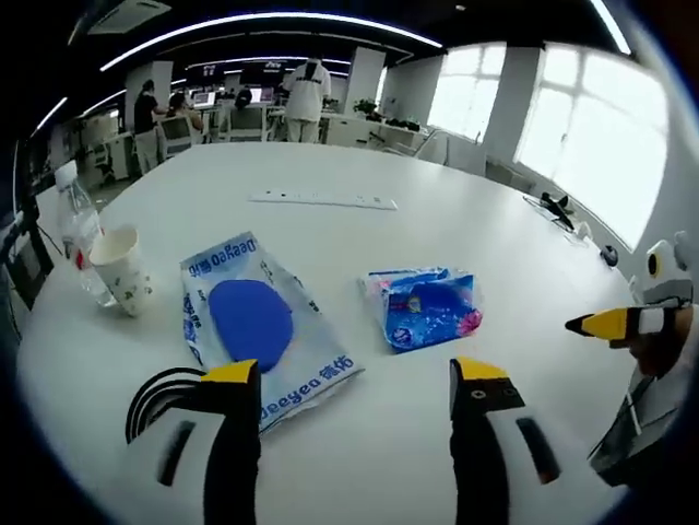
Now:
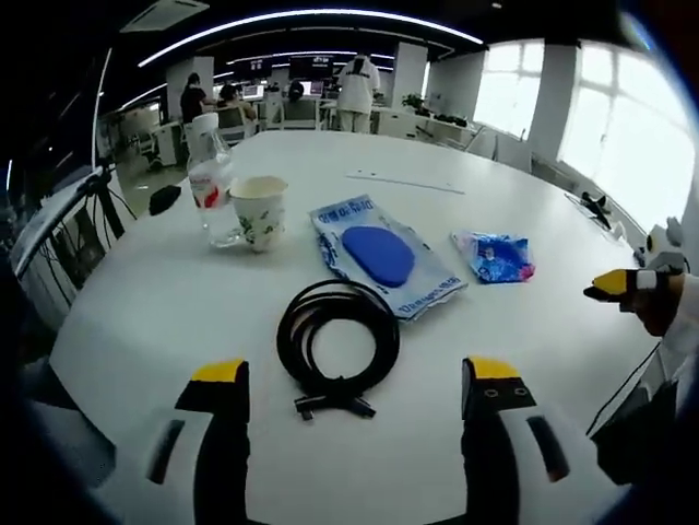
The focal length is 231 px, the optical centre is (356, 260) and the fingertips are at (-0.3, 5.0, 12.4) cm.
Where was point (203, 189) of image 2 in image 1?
[71, 250]
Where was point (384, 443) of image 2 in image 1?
out of view
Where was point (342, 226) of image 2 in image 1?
[212, 281]
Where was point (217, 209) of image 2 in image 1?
[86, 271]
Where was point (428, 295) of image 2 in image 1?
[299, 391]
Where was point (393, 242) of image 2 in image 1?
[269, 302]
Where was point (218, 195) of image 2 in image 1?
[83, 257]
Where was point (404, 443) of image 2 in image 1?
out of view
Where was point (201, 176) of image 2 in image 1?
[66, 237]
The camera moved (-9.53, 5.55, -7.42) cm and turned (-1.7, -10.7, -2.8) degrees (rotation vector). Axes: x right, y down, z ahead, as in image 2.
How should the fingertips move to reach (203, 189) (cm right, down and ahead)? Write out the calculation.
Same point in image 1: (71, 250)
Lens distortion: too large to triangulate
Depth by eye ~ 21.3 cm
Right of the camera ~ -17.6 cm
Down from the camera ~ -8.2 cm
Offset = (right, down, depth) - fingertips = (-17.6, -8.2, 21.3) - (-0.3, 5.0, 12.4) = (-17.3, -13.2, 8.9) cm
Is that point where the fingertips would close? no
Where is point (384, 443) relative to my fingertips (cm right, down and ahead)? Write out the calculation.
Same point in image 1: out of view, so can't triangulate
Depth by eye ~ 13.3 cm
Right of the camera ~ 2.1 cm
Down from the camera ~ 13.8 cm
Offset = (right, down, depth) - fingertips = (2.1, 13.8, 13.3) - (-0.3, 5.0, 12.4) = (2.4, 8.8, 0.9) cm
Is that point where the fingertips would close? no
